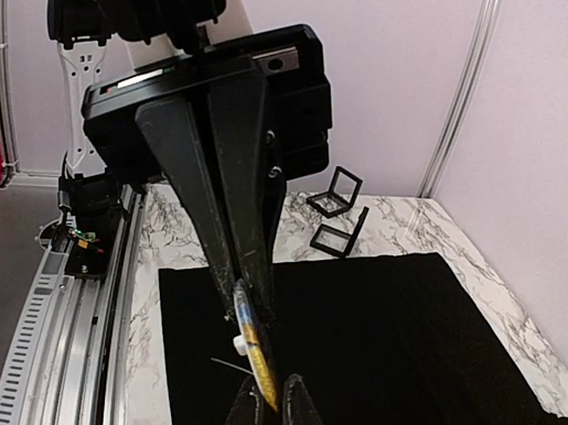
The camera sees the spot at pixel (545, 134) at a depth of six hundred one millimetres.
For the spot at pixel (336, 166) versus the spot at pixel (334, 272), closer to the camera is the spot at pixel (334, 272).
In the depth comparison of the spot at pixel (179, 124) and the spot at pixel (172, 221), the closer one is the spot at pixel (179, 124).
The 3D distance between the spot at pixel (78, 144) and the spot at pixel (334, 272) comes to four hundred forty-nine millimetres.
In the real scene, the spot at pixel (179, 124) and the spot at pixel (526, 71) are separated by seven hundred ninety-three millimetres, point to point.
